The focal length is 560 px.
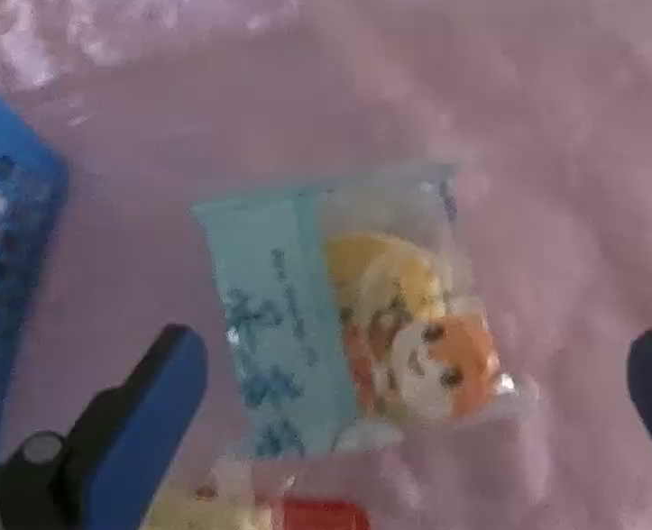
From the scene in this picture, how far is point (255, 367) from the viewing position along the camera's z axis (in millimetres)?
147

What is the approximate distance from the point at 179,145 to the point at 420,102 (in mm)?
93

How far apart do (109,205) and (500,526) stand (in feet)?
0.593

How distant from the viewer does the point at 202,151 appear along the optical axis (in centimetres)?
20.2

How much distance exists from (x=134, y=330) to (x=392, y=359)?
10.3 centimetres

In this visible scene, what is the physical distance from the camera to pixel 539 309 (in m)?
0.167

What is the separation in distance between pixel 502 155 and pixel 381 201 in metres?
0.052

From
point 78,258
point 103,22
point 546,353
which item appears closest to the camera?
point 546,353

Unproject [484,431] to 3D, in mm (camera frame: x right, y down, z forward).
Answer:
(48, 54, 164)

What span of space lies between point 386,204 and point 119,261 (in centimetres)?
10.7

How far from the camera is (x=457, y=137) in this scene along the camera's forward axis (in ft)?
0.602

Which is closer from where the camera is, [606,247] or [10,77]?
[606,247]

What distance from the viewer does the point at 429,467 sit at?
16.6 centimetres

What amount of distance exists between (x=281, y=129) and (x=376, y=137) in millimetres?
35

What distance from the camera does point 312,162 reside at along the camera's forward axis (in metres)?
0.192

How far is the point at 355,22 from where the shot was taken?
20.1 centimetres

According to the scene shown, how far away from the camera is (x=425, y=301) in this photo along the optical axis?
0.462 feet

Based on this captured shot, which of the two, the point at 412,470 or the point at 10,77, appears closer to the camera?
the point at 412,470

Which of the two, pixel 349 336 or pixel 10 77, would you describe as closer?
pixel 349 336

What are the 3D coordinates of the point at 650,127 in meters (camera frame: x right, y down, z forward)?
(0.116, -0.047, 0.169)

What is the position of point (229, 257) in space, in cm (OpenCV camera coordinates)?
(-2.8, -0.2, 15.7)

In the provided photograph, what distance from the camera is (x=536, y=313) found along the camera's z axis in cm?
16.7

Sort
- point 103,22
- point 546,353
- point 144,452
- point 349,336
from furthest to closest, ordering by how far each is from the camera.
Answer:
point 103,22 → point 546,353 → point 349,336 → point 144,452
